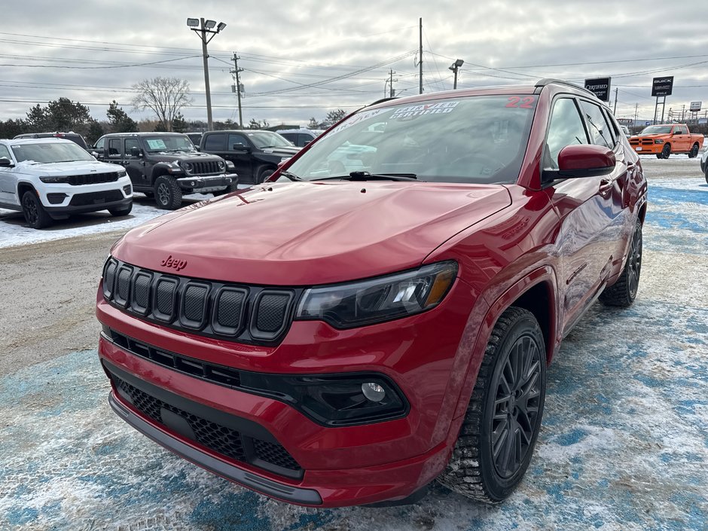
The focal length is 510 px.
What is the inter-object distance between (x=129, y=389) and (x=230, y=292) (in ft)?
2.82

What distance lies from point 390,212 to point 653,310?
3.40 meters

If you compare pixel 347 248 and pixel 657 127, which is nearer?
pixel 347 248

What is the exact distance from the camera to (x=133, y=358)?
6.48ft

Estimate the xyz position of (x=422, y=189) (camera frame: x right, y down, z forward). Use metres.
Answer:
(0.31, -0.34, 2.30)

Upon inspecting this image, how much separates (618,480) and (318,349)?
63.2 inches

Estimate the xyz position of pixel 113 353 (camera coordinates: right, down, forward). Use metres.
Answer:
(-0.99, 0.36, 2.10)

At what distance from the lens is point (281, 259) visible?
1660 mm

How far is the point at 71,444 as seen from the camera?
8.69ft

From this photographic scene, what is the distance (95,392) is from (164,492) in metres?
1.20

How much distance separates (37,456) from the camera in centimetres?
255

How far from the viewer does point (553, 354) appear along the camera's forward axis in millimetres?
2535

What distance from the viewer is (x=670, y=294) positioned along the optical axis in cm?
472

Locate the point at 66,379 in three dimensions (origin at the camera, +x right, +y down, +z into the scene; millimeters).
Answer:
(-1892, 749, 3373)

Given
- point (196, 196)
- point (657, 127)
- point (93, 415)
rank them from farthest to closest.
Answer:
point (657, 127)
point (196, 196)
point (93, 415)

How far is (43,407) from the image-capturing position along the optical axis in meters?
3.02

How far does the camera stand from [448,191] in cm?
224

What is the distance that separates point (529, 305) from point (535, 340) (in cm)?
23

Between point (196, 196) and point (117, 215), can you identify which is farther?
point (196, 196)

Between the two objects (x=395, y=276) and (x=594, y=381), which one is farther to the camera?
(x=594, y=381)

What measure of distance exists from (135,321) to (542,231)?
1.71 metres

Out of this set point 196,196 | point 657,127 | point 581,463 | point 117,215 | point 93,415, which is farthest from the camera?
point 657,127

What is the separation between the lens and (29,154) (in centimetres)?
1046
